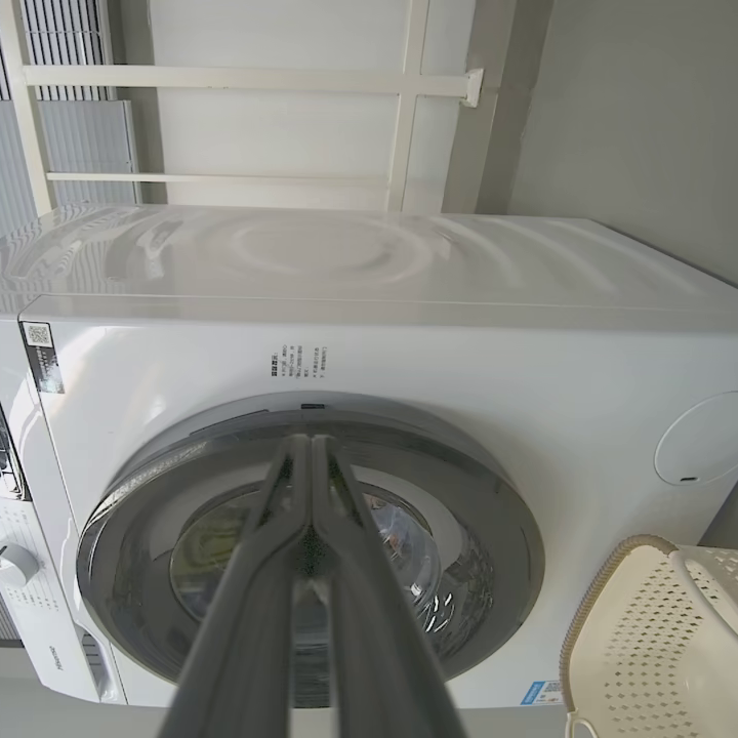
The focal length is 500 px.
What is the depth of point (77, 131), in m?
1.093
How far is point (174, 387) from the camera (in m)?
0.433
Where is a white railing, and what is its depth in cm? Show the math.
Position in the image: (407, 83)
Endpoints: (13, 107), (415, 107)
Apparent size = 415 − 13 = 402 px
Actual size ≈ 81.5 cm
Distance = focal length × actual size ÷ apparent size = 500 × 81.5 ÷ 402 = 101.4 cm
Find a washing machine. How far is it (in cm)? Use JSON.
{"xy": [544, 380], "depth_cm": 43.3}
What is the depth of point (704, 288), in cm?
51.0
